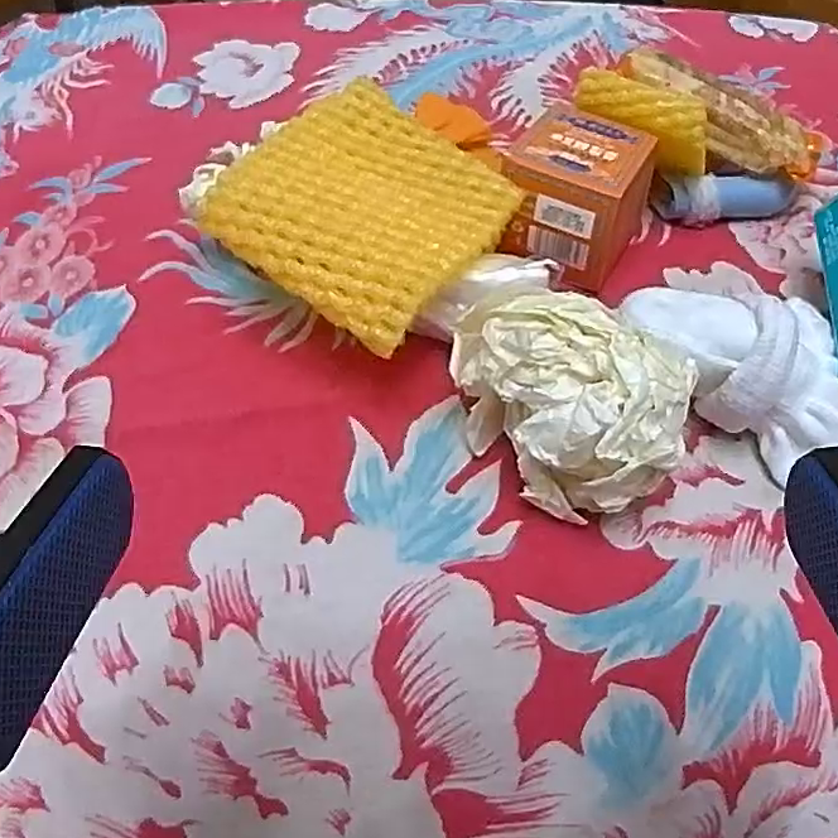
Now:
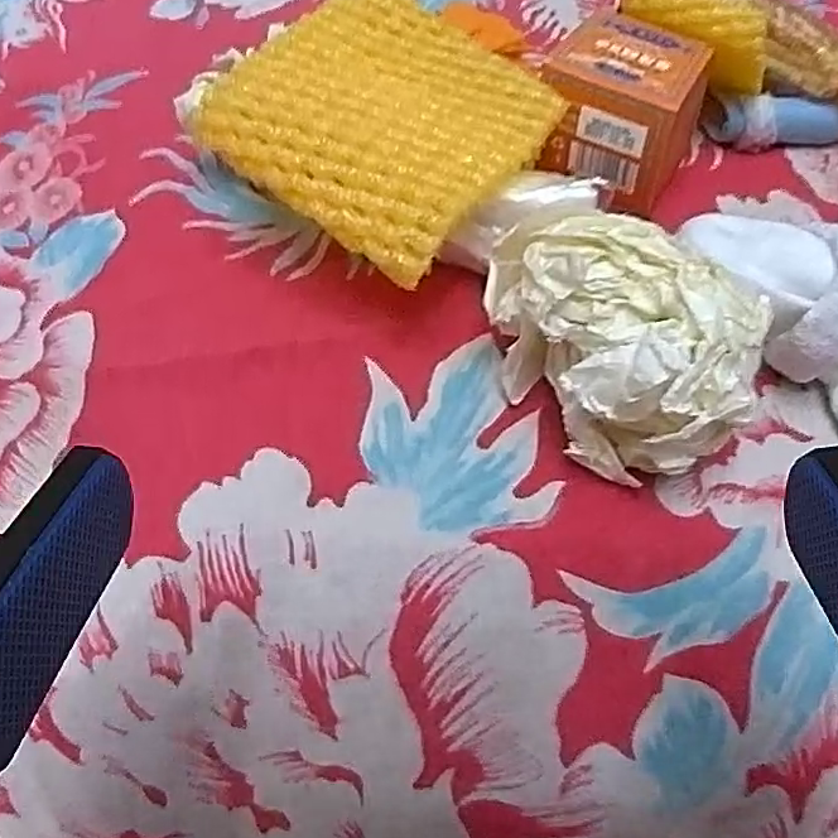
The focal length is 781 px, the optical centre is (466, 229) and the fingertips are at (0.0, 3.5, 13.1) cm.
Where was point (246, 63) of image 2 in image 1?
[243, 161]
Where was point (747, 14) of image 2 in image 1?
[689, 105]
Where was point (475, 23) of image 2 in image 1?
[444, 117]
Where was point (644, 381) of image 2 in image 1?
[580, 433]
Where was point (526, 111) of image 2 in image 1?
[487, 202]
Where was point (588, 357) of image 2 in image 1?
[535, 414]
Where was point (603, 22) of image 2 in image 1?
[560, 113]
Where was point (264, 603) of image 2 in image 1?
[264, 626]
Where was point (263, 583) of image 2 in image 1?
[263, 608]
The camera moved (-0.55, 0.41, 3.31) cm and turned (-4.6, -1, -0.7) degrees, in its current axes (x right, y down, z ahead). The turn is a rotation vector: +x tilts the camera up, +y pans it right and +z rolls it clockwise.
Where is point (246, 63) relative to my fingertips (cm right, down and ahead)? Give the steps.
Match in image 1: (243, 161)
Lens distortion: too large to triangulate
Estimated depth ≈ 20.2 cm
Right of the camera ≈ -5.9 cm
Down from the camera ≈ -4.5 cm
From the fingertips = (right, down, depth) - fingertips = (-5.9, -4.5, 20.2) - (0.0, 3.5, 13.1) = (-5.9, -8.0, 7.1) cm
Would the fingertips close on that exact spot? no
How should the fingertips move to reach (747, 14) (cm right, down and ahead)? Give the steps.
Match in image 1: (689, 105)
Lens distortion: too large to triangulate
Estimated depth ≈ 24.0 cm
Right of the camera ≈ 9.3 cm
Down from the camera ≈ -7.1 cm
From the fingertips = (right, down, depth) - fingertips = (9.3, -7.1, 24.0) - (0.0, 3.5, 13.1) = (9.3, -10.6, 10.9) cm
Would the fingertips close on that exact spot? no
